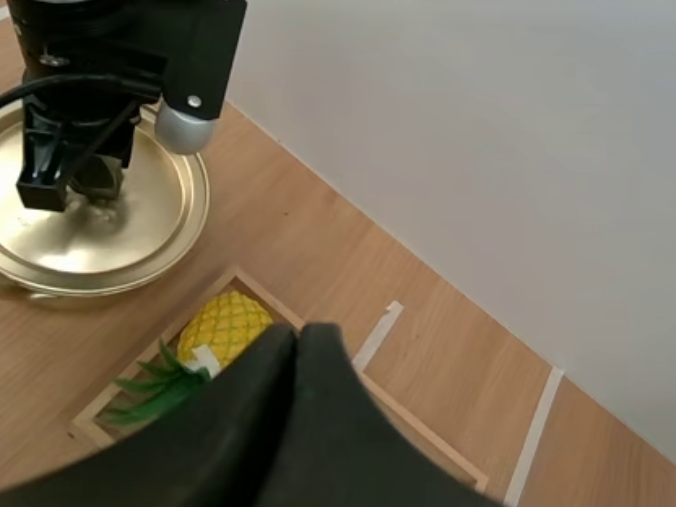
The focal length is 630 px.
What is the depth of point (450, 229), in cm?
56.8
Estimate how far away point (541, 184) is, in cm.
49.2
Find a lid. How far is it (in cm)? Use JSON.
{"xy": [103, 247], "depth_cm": 41.3}
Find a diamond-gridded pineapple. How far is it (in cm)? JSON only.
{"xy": [233, 317], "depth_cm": 42.7}
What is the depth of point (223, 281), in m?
0.484
